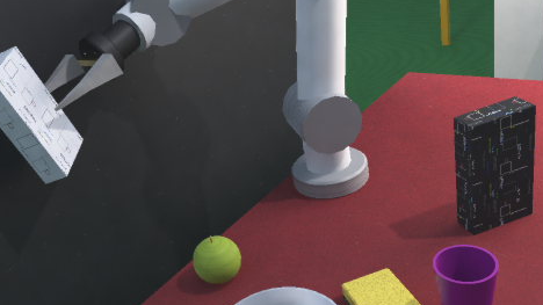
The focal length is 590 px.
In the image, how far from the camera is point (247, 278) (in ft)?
2.820

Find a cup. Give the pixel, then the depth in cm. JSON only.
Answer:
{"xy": [465, 297], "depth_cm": 66.3}

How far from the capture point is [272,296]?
2.464 ft

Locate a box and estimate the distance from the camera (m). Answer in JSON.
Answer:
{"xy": [28, 115], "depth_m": 0.808}

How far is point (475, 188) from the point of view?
0.826m

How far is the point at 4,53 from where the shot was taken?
825mm

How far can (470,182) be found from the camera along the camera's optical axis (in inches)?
32.50

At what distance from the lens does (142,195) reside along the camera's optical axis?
1.140 metres

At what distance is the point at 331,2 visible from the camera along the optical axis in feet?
2.906

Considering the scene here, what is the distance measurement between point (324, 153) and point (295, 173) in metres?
0.070

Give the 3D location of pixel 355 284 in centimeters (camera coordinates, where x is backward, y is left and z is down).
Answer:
(-77.7, -10.8, 17.2)

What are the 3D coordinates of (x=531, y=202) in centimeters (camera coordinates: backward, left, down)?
(-87.2, -36.2, 7.1)

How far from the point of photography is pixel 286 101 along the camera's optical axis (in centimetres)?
101.5
